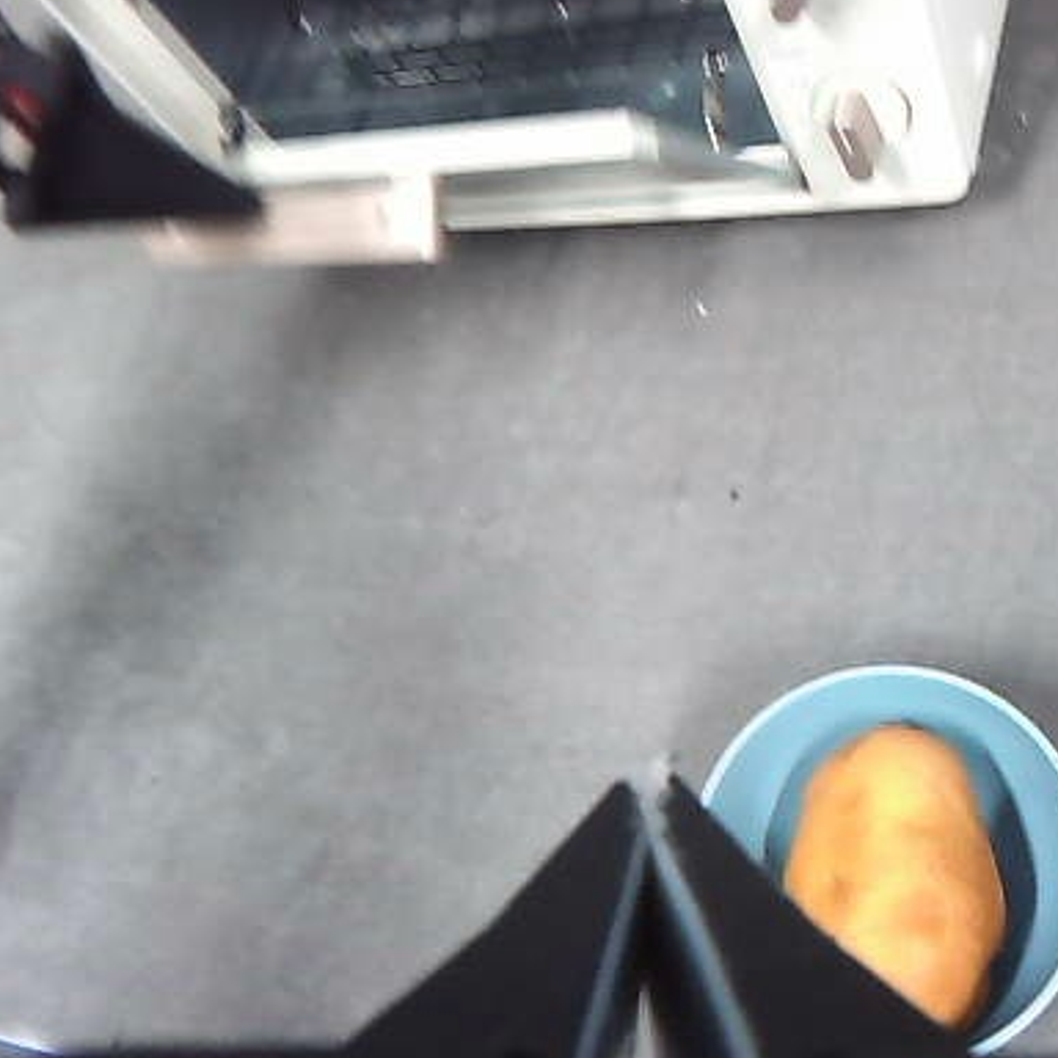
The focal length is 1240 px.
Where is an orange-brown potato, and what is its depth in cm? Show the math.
Pixel: (891, 869)
Opposite edges: (814, 778), (1004, 933)
Size in pixels = sqrt((1004 - 814)**2 + (933 - 778)**2) = 245 px
Real size ~ 7.1 cm
Distance from the camera = focal length * real size / size in pixels = 1240 * 7.1 / 245 = 35.9 cm
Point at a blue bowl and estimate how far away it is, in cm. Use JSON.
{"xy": [1031, 800], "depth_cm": 38.1}
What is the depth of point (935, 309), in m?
0.508
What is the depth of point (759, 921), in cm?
9.7
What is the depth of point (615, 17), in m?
0.466
